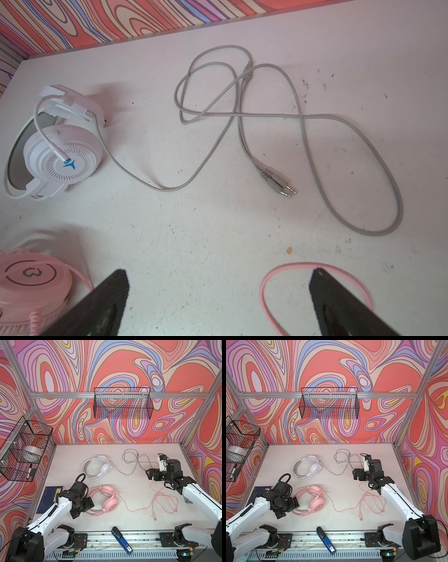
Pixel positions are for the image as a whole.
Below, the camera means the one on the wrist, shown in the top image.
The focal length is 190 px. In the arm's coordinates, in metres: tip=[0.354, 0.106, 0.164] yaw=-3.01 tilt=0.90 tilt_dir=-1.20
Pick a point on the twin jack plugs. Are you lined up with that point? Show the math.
Twin jack plugs: at (282, 186)
Going straight down, the gripper lands at: (252, 265)
Gap right in the image ~ 0.045 m
Gap up in the image ~ 0.086 m
Image right, in the arm's axes = (cos(yaw), sin(yaw)) = (cos(-3.01), sin(-3.01)) = (-0.991, -0.131)
Image up, in the arm's axes = (-sin(yaw), cos(yaw)) = (0.131, -0.991)
Move = gap right * image right + gap up * image up = 0.045 * (-0.991, -0.131) + 0.086 * (0.131, -0.991) = (-0.033, -0.091) m
Goal = tip + move = (0.354, 0.106) + (-0.033, -0.091) = (0.321, 0.015) m
Distance to move = sqrt((-0.033)**2 + (-0.091)**2) = 0.097 m
Lined up (within 0.02 m)? 0.097 >= 0.02, so no
